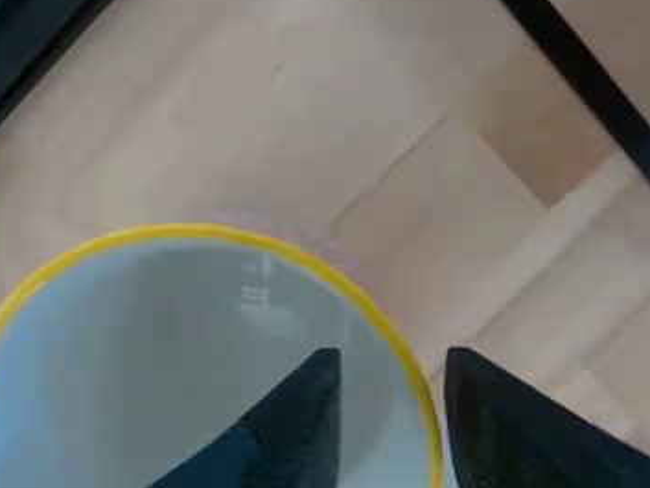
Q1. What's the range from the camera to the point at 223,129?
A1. 7.8 in

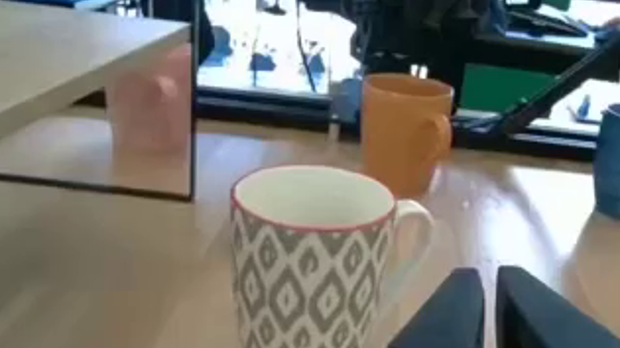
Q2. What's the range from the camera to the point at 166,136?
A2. 25.8 in

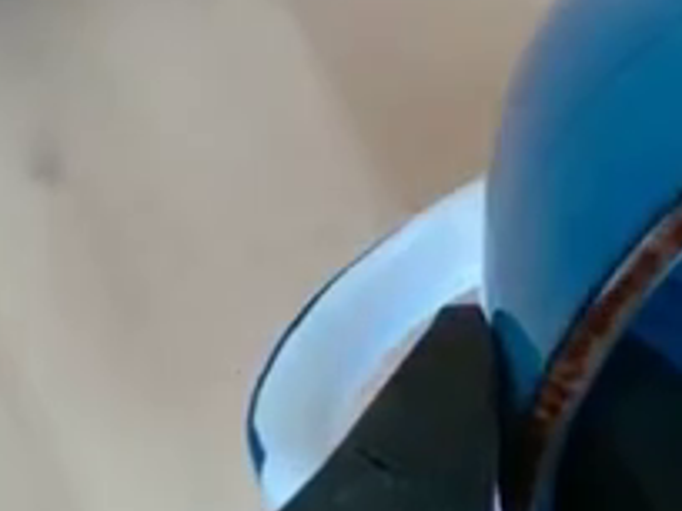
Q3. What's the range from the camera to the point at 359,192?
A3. 8.8 in

